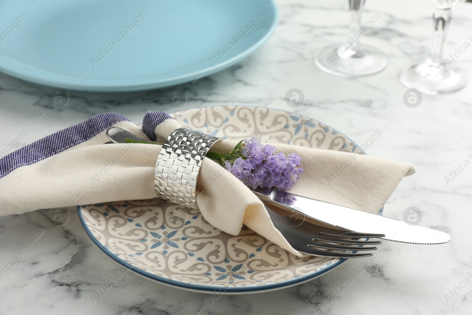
Is the separation between the silver fork and the camera under 20 cm? True or false? False.
How far does the camera sit from the lavender flower at 263,165 in cm? A rough figure will do. Number only. 43
Is the spot at 405,119 nearer to the camera than the silver napkin ring at 181,165, or the other way round? silver napkin ring at 181,165
Camera distance of the silver knife at 330,212 in cm? A rough figure will do. Number only. 41
Camera-to-patterned plate at 192,236 range in cm? A rough figure will do. Number only. 42
What's the camera depth reading for the spot at 78,197 in cm? A rough figure will do. Number only. 43
